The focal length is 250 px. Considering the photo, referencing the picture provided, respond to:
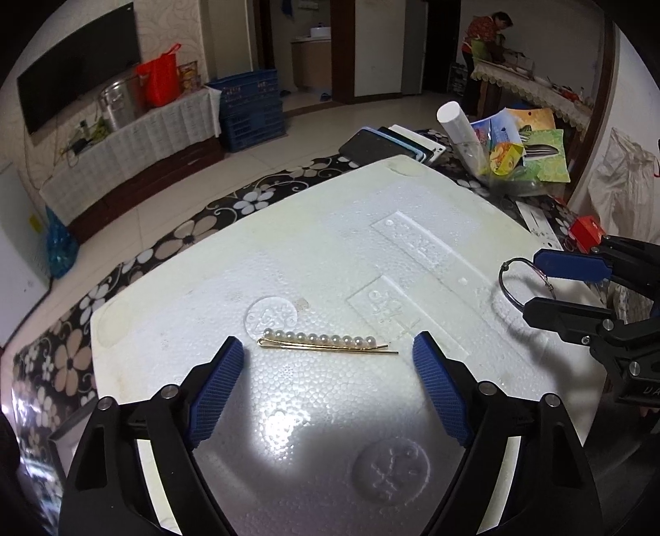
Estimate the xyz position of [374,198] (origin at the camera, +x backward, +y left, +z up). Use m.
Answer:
(-0.198, -0.036, 0.060)

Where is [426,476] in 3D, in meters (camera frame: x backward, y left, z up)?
(-0.079, -0.043, -0.090)

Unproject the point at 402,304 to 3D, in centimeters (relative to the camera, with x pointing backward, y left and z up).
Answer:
(-13.6, -4.0, -1.7)

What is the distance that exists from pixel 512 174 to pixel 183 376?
0.498 m

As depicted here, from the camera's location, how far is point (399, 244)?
0.166m

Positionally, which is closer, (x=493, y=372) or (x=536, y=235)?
(x=493, y=372)

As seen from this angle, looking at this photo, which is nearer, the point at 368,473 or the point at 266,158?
the point at 368,473

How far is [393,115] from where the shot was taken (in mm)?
1973

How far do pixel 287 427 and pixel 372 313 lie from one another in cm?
7.2

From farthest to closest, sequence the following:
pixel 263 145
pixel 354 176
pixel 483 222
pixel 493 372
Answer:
pixel 263 145 → pixel 354 176 → pixel 483 222 → pixel 493 372

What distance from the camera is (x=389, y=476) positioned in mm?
81

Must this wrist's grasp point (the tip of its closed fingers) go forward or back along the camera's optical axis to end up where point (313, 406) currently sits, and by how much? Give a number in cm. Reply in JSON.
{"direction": "back", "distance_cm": 2.7}

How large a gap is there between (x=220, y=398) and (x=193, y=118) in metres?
1.530

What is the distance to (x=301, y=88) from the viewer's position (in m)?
2.596

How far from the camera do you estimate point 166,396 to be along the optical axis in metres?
0.063

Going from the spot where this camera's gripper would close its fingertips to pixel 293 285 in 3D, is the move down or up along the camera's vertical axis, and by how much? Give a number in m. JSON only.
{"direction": "up", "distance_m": 0.028}

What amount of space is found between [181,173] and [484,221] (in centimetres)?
158.9

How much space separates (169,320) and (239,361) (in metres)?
0.061

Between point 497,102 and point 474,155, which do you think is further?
point 497,102

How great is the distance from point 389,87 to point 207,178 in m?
2.339

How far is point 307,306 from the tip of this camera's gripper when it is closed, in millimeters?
22

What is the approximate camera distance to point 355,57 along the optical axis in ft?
5.838

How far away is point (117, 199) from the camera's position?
105.0 centimetres

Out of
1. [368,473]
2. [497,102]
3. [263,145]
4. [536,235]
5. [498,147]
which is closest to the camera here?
[368,473]

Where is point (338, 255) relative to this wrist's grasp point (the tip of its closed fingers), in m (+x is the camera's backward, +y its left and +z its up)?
(-0.029, -0.006, 0.046)

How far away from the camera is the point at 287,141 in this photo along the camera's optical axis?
1.543m

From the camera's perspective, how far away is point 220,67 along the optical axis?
1206 mm
